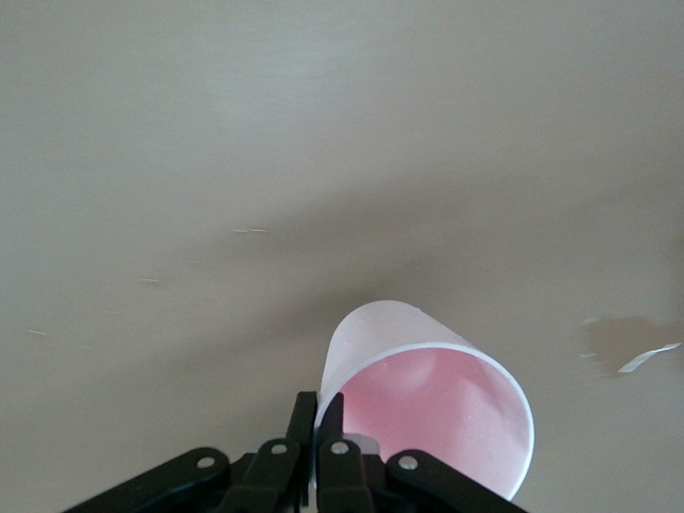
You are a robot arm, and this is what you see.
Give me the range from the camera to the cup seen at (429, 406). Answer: Roughly 204 millimetres
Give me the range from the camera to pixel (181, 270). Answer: Roughly 324 millimetres
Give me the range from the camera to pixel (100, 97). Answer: Roughly 285 millimetres
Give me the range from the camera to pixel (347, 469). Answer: Roughly 107 millimetres
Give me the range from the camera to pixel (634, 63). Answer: Roughly 309 millimetres
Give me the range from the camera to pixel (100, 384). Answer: Roughly 345 millimetres
